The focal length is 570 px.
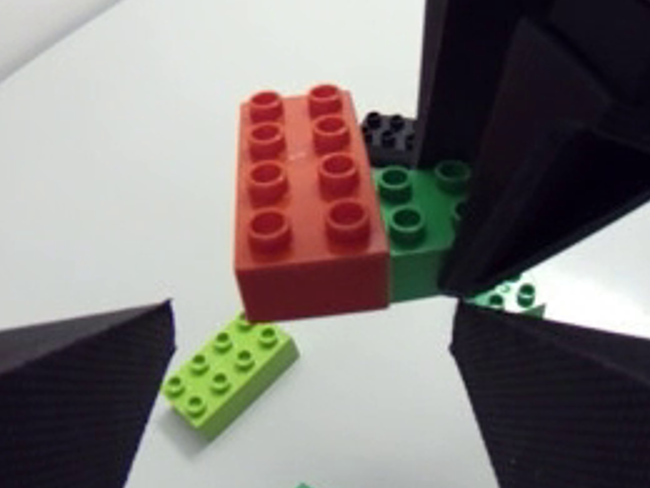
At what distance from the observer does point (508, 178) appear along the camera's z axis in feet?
0.34

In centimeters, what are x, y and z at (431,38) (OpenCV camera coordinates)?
(2.8, -5.2, 13.7)

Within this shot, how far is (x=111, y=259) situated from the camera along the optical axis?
0.35 metres

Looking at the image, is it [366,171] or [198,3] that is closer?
[366,171]

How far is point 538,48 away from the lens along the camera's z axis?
0.09 m

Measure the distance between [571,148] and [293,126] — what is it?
70 millimetres

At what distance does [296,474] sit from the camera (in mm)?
241

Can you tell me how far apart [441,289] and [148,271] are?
0.24 m

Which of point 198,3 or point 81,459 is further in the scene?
point 198,3

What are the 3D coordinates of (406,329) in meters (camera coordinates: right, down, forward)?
(0.040, 0.043, 0.280)

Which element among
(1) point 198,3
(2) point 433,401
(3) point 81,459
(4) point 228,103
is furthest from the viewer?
(1) point 198,3

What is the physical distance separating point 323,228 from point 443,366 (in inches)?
6.65

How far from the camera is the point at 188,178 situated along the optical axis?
0.39 meters

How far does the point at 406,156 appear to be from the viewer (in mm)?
340

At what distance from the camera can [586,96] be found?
2.94 inches

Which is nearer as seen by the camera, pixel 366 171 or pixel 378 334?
pixel 366 171

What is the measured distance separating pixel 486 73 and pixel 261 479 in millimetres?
196

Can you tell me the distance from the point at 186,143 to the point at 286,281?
12.87 inches

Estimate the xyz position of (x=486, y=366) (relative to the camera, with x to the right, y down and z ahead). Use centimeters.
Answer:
(3.2, 2.5, 10.8)

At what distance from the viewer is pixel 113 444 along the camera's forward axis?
8.8 cm

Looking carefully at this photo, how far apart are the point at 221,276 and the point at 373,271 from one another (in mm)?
223

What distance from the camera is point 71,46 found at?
59.2 centimetres

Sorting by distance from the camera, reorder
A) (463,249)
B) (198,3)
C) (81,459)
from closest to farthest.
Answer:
(81,459) < (463,249) < (198,3)
